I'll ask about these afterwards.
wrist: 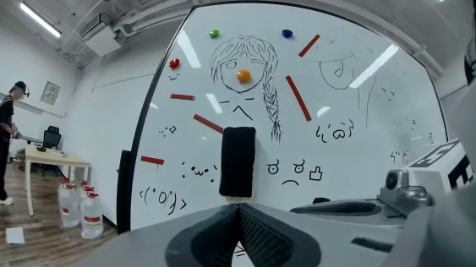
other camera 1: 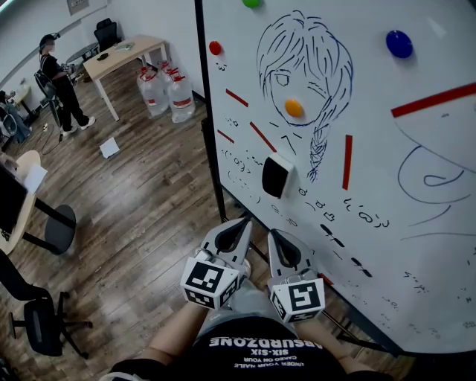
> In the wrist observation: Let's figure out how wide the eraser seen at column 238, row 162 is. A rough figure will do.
5 centimeters
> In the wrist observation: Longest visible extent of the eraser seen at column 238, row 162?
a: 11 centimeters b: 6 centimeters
a: 11 centimeters
